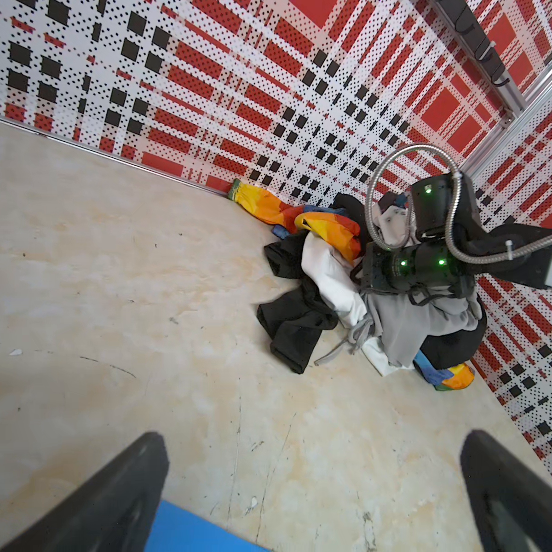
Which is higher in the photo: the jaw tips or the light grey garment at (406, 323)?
the light grey garment at (406, 323)
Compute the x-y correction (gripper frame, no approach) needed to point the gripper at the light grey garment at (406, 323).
15.6 cm right / 20.3 cm down
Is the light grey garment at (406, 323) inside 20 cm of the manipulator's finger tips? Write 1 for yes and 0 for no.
0
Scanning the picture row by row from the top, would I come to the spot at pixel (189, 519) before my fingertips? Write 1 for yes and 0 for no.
0
